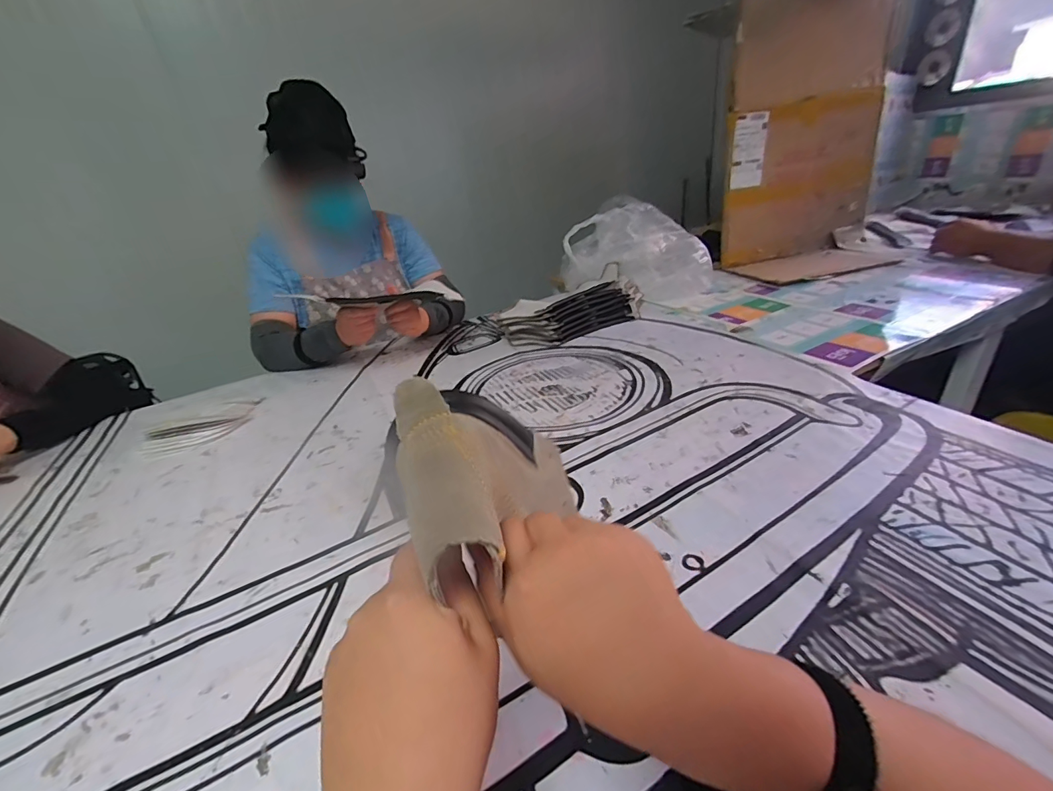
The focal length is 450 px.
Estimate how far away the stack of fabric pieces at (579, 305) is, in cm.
101.7
